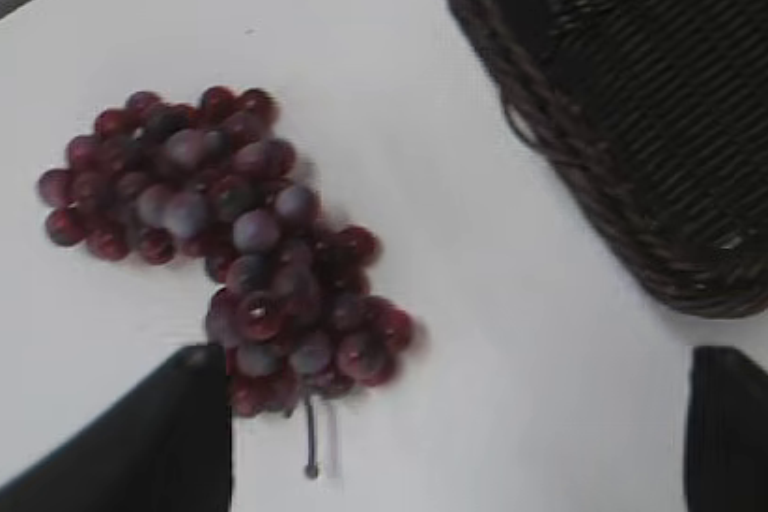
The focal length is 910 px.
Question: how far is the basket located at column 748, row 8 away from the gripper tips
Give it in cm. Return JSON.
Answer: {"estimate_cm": 37.1}

